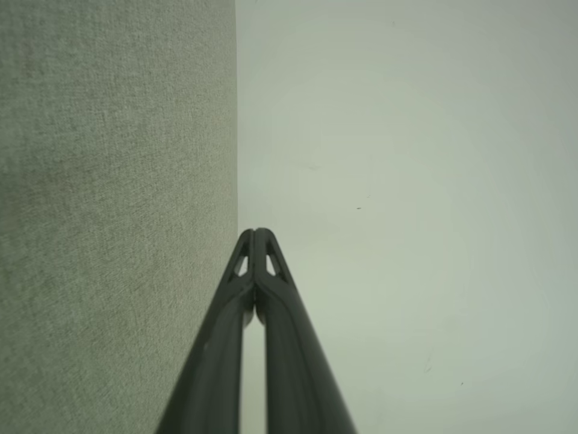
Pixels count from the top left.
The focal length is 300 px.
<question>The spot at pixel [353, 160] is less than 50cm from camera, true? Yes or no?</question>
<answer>yes</answer>
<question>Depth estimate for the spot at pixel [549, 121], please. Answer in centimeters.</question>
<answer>31.4cm</answer>
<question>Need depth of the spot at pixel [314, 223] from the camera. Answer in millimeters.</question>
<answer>340mm</answer>
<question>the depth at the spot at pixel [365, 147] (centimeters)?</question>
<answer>32.1cm</answer>
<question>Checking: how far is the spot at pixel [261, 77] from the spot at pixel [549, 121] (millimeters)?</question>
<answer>292mm</answer>
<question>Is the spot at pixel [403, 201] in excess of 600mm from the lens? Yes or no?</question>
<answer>no</answer>
